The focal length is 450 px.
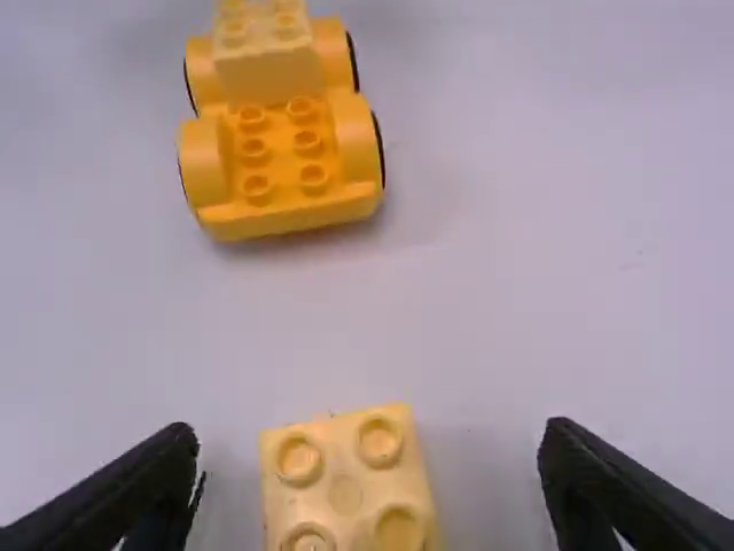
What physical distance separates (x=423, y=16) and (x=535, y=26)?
0.183 ft

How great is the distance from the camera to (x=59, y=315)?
13.7 cm

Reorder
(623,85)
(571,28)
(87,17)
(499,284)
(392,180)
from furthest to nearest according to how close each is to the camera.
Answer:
(87,17) > (571,28) > (623,85) > (392,180) > (499,284)

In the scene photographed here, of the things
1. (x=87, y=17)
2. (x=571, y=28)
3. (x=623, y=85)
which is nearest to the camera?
(x=623, y=85)

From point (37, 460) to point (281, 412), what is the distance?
0.206 ft

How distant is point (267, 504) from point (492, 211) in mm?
114

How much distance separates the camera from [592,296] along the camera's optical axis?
0.135 meters

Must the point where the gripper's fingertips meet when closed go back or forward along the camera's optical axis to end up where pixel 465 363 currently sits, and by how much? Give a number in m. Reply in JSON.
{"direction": "forward", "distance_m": 0.029}

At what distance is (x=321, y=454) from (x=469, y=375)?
4.9 cm

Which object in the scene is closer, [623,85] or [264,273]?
[264,273]

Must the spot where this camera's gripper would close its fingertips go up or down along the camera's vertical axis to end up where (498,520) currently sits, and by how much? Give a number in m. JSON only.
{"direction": "down", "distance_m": 0.020}

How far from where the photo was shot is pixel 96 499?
0.063 meters

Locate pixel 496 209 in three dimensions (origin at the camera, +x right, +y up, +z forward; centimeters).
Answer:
(4.4, 2.5, 15.5)

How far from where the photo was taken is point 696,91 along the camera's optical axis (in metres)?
0.189

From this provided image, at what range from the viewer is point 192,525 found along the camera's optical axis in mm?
100

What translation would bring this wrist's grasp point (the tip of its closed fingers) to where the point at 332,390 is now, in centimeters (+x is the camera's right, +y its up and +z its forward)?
(-1.0, 0.5, 2.6)

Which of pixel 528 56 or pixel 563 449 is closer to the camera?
pixel 563 449

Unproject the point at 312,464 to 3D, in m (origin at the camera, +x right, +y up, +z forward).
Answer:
(-0.011, -0.036, 0.089)

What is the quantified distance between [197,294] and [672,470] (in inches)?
5.39

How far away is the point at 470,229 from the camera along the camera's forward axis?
0.150 m

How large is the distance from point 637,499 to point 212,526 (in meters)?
0.089

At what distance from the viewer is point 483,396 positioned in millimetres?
119

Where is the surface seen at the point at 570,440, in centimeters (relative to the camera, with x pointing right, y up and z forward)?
(3.7, -2.9, 8.1)

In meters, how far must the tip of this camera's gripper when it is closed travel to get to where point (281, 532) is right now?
0.024

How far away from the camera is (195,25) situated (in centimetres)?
23.2

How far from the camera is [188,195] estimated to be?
127 mm
